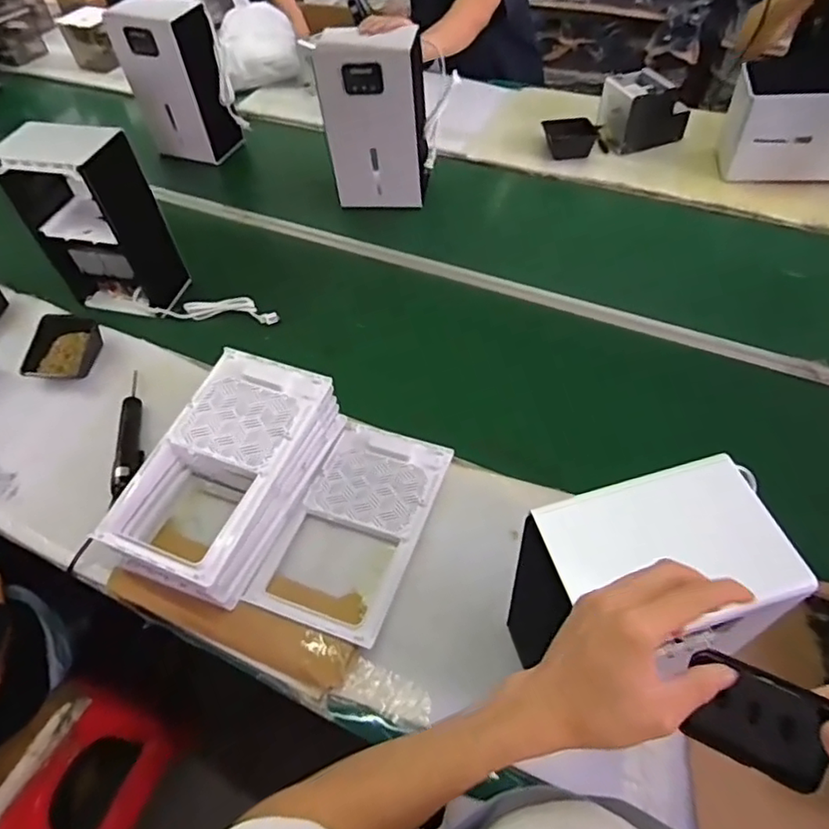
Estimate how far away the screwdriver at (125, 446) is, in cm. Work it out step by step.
Opposite edges: (134, 370), (115, 501)
Physical size parallel to the image plane ≈ 23.9 cm
Size in the image = √((134 − 115)² + (501 − 370)²) = 132 px
Focal length ≈ 590 px
Distance = focal length × physical size ÷ size in the image = 590 × 23.9 ÷ 132 = 106.8 cm
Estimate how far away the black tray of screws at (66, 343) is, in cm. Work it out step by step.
Opposite edges: (28, 347), (102, 346)
Physical size parallel to the image plane ≈ 14.8 cm
Size in the image = √((102 − 28)² + (347 − 346)²) = 74 px
Distance = focal length × physical size ÷ size in the image = 590 × 14.8 ÷ 74 = 118.0 cm
